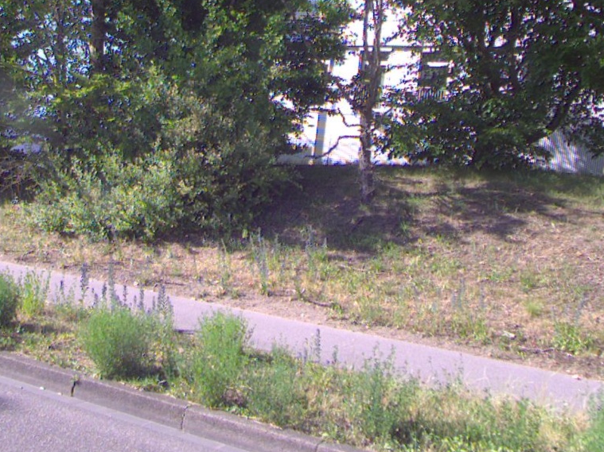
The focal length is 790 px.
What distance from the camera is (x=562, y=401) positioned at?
22.0 feet

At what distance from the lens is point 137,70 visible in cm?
1479

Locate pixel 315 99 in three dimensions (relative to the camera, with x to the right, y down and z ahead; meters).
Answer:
(0.24, -2.49, 16.15)

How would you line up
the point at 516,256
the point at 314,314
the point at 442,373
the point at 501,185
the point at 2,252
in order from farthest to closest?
the point at 501,185 > the point at 2,252 > the point at 516,256 > the point at 314,314 > the point at 442,373

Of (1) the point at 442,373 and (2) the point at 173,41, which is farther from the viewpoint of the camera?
(2) the point at 173,41

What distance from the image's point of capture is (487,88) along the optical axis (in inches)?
599

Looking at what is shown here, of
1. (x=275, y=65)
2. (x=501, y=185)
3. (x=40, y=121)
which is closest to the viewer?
(x=40, y=121)

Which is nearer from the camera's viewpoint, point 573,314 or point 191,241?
point 573,314

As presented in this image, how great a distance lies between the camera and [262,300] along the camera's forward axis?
33.7 ft

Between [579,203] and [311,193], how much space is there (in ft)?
14.1

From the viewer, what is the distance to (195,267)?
36.5 ft

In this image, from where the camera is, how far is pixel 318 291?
34.7 ft

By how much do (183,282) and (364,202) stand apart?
152 inches

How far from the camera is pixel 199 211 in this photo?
492 inches

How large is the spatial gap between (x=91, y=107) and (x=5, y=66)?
1735 mm

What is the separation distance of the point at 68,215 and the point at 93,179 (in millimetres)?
936

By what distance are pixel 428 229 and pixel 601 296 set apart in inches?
110

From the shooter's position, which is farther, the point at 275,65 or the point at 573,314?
the point at 275,65

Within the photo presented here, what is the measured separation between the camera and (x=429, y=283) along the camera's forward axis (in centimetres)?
1087

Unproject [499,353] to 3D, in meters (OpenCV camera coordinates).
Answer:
(2.10, 1.33, 8.93)

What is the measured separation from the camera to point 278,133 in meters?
13.8

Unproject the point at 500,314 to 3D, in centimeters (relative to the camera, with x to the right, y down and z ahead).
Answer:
(229, 100, 967)

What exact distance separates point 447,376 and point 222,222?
21.6 ft
